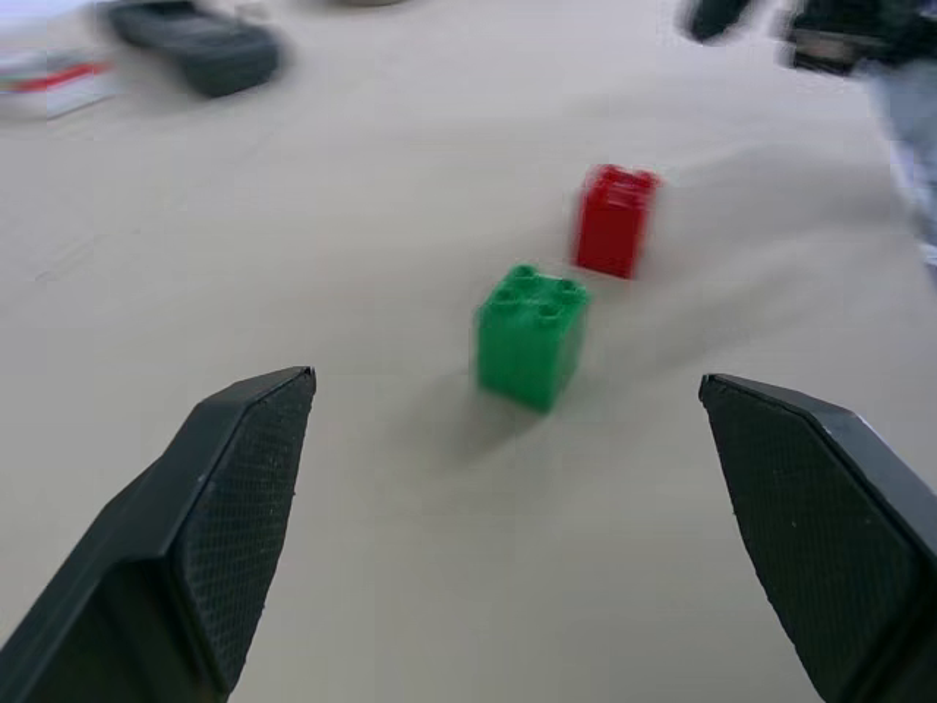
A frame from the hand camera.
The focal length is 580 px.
Toward the red cube at x=620, y=196 in the image: is the green cube at x=532, y=318 moved up or down?
up
Does the green cube at x=532, y=318 measure wider than 90 millimetres? Yes or no?
no
To be centred horizontally in the shot, must the red cube at x=620, y=196 move to the right or to the left?
left
Is the red cube at x=620, y=196 narrow enough to fit between gripper fingers that open to 10 millimetres? Yes or no?
no
